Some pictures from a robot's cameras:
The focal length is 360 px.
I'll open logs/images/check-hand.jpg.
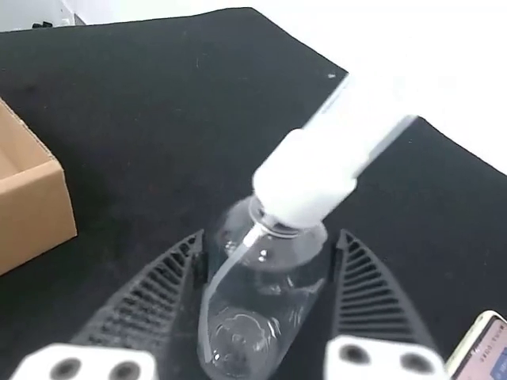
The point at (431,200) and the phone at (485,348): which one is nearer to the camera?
the phone at (485,348)
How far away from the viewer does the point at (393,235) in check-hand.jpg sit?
~23.0 centimeters
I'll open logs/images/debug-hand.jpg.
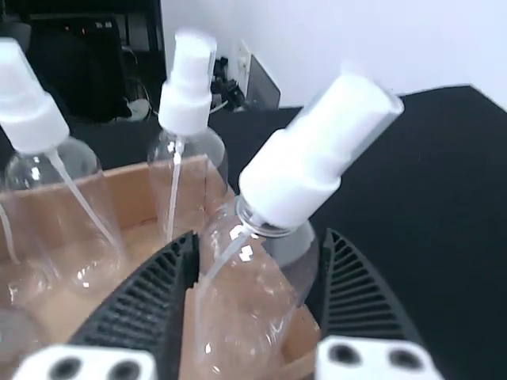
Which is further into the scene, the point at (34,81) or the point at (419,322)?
the point at (419,322)
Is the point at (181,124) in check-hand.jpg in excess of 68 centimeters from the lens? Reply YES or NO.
NO
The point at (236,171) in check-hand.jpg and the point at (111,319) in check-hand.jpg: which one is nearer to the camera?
the point at (111,319) in check-hand.jpg
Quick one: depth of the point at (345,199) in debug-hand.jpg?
~28.5 centimeters
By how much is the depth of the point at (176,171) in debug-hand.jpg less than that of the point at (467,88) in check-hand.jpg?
14.5 centimeters
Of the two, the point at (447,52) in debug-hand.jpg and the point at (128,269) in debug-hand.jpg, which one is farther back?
the point at (447,52) in debug-hand.jpg
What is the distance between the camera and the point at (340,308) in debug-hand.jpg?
~9.4 centimeters
